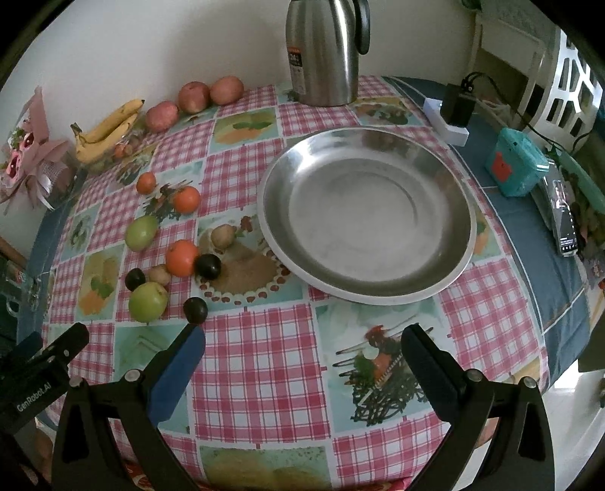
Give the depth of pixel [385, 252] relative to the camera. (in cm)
~22.1 centimetres.
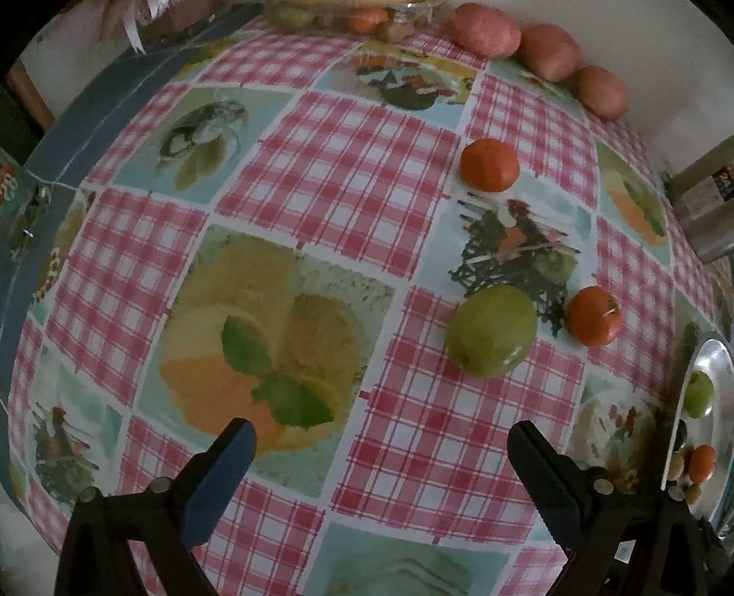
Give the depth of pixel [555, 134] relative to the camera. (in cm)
~20.2 centimetres.
